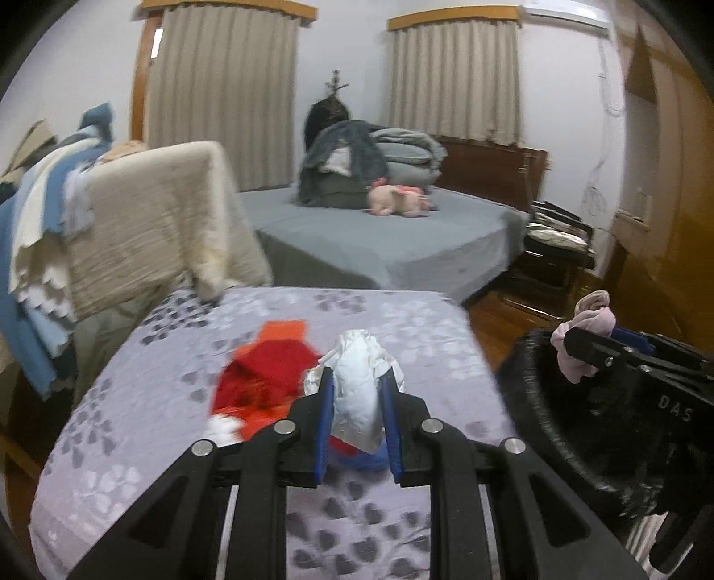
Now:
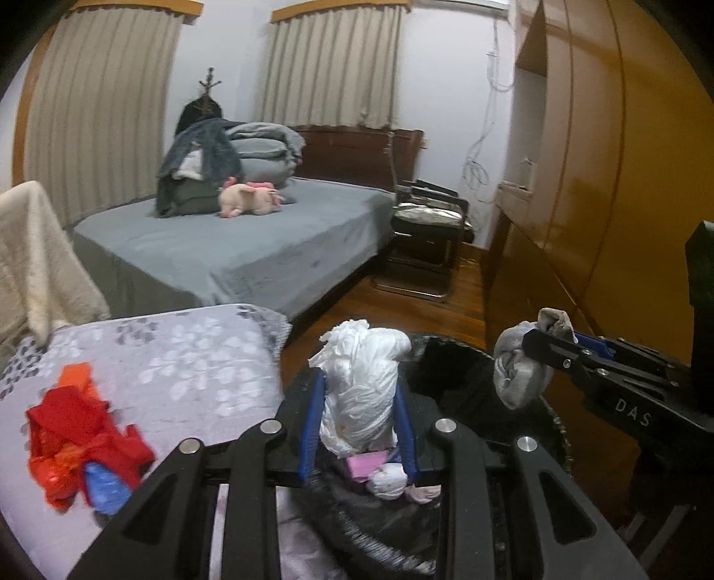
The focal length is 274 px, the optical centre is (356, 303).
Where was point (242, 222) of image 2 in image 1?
[395, 221]
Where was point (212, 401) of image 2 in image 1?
[445, 368]
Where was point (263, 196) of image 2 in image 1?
[413, 200]
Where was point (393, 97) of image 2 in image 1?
[518, 114]
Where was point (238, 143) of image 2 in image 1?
[383, 146]
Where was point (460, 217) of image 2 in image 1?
[584, 242]
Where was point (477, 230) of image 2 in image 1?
[596, 258]
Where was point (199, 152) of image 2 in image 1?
[347, 149]
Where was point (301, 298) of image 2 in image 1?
hidden
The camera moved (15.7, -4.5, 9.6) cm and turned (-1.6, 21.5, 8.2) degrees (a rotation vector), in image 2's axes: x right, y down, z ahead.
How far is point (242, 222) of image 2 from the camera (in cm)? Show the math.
Match in image 1: (395, 221)
Lens distortion: too large to triangulate
Depth ≈ 103.2 cm
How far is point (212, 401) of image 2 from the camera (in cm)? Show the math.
Match in image 1: (445, 368)
Lens distortion: too large to triangulate
Depth ≈ 26.5 cm
